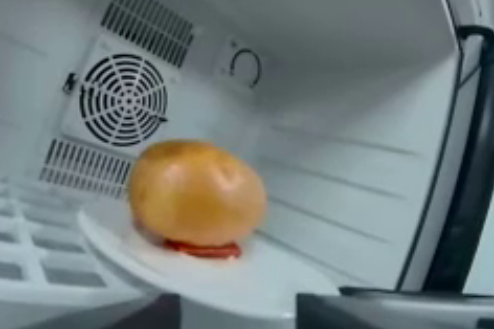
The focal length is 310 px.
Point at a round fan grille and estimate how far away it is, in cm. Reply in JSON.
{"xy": [124, 95], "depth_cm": 26.0}
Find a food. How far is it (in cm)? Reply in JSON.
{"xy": [197, 195], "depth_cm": 13.6}
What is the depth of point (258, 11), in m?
0.305
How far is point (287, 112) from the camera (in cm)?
36.3
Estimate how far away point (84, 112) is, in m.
0.242
